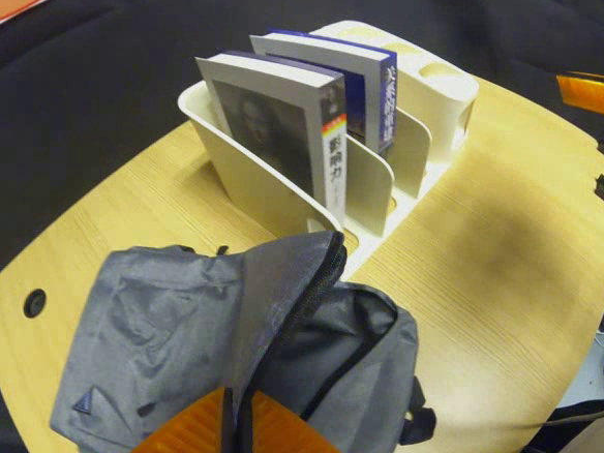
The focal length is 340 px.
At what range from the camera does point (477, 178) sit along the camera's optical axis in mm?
470

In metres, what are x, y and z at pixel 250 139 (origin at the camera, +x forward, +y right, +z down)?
(0.356, -0.053, -0.112)

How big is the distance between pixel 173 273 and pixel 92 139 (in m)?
0.308

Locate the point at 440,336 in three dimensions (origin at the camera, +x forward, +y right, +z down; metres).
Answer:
(0.337, 0.164, 0.134)

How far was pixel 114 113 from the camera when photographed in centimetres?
45.5

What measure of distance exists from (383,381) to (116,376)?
28.6cm

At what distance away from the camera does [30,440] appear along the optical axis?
0.801ft

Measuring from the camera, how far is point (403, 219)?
1.423 ft

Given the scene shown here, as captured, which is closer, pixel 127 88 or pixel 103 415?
pixel 103 415

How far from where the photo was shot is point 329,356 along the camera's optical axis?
0.295 meters

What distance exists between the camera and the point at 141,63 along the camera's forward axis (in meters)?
0.431

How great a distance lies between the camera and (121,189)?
51.8cm

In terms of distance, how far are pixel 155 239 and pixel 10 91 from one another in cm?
33.6

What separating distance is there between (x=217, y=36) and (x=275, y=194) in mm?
428

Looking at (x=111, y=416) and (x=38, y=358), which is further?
(x=38, y=358)

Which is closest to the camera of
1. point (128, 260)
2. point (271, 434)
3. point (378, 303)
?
point (271, 434)

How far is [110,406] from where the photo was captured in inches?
10.37

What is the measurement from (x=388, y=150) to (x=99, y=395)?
1.500 feet

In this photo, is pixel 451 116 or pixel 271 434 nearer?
pixel 271 434

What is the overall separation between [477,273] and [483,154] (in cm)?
25.5

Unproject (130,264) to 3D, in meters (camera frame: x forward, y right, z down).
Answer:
(0.390, -0.224, 0.054)

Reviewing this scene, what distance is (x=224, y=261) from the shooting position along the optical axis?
0.391m

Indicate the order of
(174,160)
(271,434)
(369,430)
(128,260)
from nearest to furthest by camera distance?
(271,434)
(369,430)
(128,260)
(174,160)
